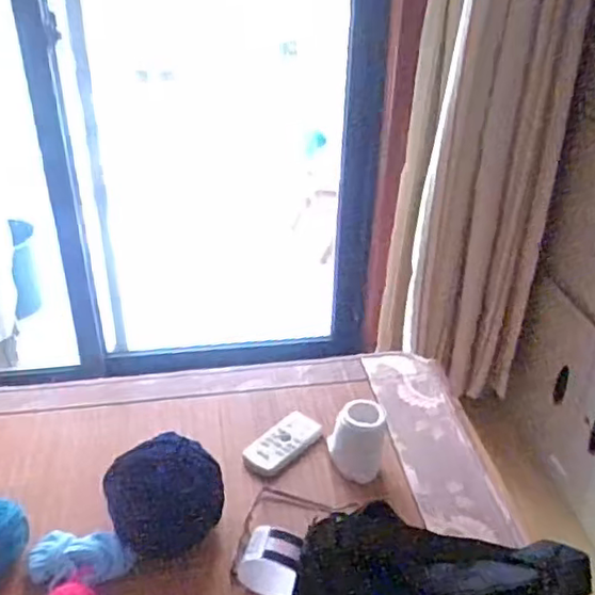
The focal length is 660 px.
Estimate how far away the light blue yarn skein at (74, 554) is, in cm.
77.0
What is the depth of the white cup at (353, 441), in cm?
89.2
